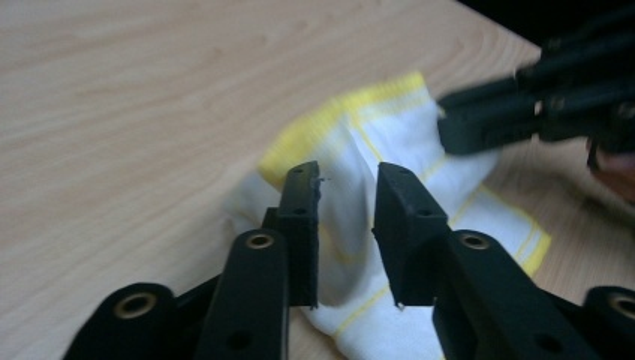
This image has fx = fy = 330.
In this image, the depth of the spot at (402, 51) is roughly 11.7 inches.
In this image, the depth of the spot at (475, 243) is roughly 2.8 inches.
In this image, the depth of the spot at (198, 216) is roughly 6.2 inches.
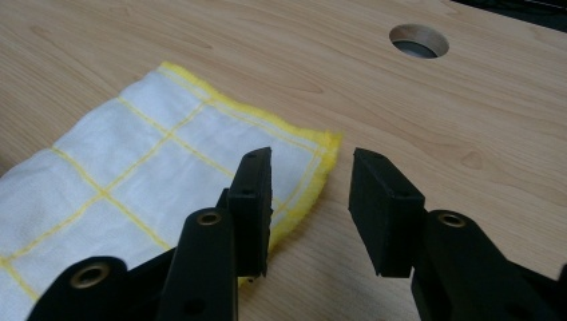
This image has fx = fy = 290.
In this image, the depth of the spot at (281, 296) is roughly 5.2 inches.
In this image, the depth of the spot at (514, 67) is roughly 9.1 inches.
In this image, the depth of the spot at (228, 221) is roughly 2.7 inches.
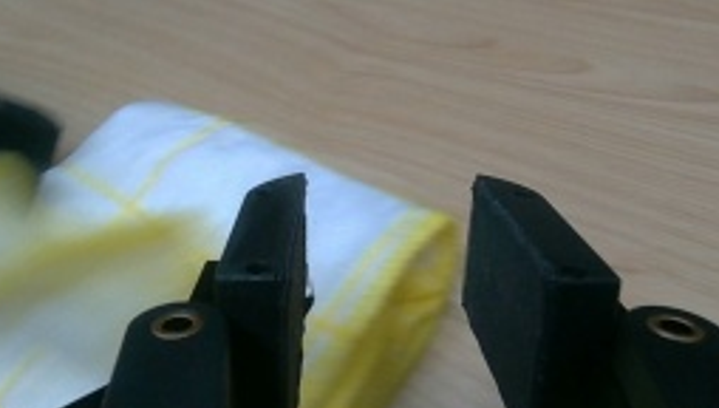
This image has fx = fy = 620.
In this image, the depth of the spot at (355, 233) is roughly 6.6 inches.
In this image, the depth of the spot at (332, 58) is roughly 11.1 inches.
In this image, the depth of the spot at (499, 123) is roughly 9.4 inches.
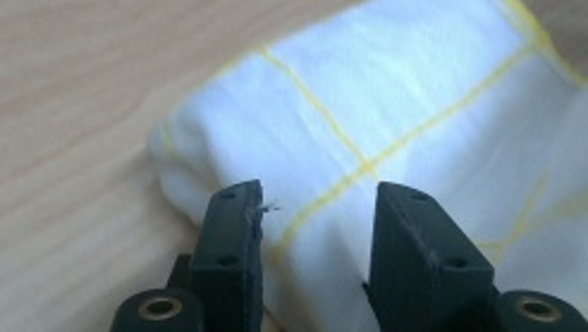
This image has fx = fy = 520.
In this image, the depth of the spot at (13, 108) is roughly 5.9 inches.
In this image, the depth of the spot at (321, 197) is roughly 4.3 inches.
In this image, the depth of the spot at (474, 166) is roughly 5.7 inches.
